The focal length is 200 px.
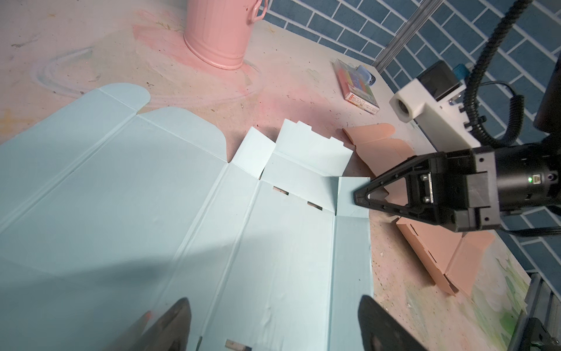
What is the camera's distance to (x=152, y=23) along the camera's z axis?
0.283 metres

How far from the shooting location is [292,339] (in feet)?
0.554

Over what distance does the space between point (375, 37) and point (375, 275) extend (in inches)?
29.67

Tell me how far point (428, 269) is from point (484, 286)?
18.7 centimetres

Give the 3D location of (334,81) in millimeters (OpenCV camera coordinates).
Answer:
(153, -256, 487)

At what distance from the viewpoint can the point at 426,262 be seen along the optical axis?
282 mm

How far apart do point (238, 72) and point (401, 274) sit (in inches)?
14.77

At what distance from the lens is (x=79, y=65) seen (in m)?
0.203

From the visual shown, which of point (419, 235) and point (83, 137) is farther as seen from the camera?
point (419, 235)

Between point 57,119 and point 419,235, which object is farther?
point 419,235

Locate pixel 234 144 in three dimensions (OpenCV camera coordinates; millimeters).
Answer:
(-48, -54, 244)

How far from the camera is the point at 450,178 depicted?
0.188m

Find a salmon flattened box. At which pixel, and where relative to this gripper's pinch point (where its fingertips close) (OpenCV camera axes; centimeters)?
(440,252), offset (29.0, 4.6, 24.4)

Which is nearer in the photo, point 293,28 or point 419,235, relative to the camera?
point 419,235

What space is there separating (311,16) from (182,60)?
1.460ft

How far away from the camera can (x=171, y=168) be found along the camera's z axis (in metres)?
0.194

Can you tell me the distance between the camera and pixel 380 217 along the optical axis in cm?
30.8

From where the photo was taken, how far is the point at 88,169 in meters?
0.162
